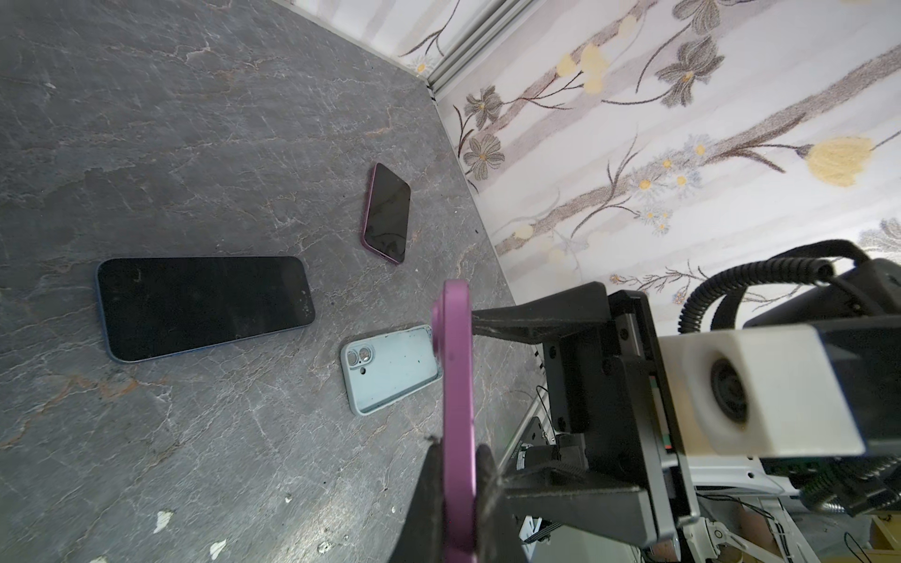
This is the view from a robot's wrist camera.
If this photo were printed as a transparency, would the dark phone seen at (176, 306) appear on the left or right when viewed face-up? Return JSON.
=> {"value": "left"}
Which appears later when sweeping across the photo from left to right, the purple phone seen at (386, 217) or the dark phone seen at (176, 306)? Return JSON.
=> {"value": "the purple phone"}
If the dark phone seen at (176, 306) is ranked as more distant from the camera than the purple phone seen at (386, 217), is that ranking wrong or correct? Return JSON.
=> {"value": "wrong"}
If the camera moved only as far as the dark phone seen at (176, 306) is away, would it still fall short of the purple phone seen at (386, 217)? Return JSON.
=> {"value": "yes"}
